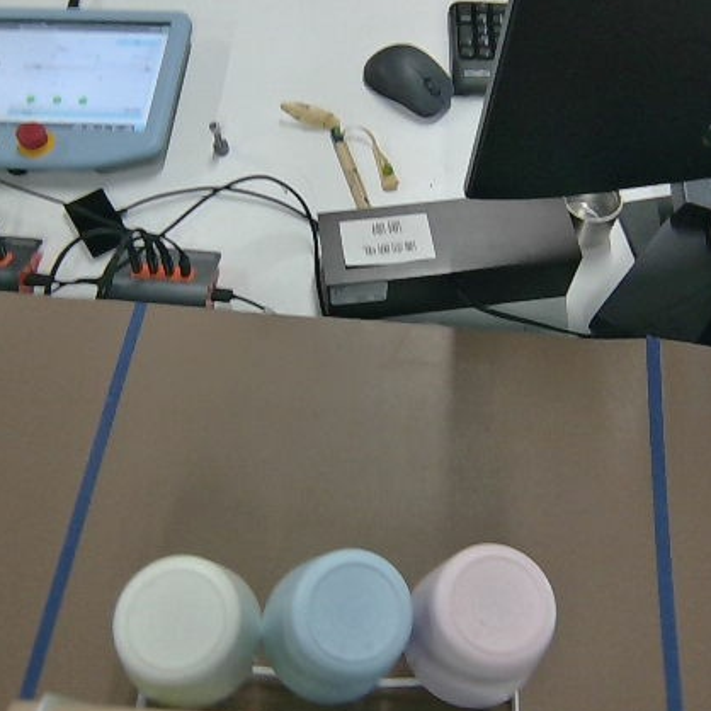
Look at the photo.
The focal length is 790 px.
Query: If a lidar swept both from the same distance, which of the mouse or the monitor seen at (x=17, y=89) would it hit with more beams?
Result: the monitor
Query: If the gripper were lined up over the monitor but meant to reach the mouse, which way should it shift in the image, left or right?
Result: right
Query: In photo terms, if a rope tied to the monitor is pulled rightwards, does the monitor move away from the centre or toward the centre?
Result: toward the centre
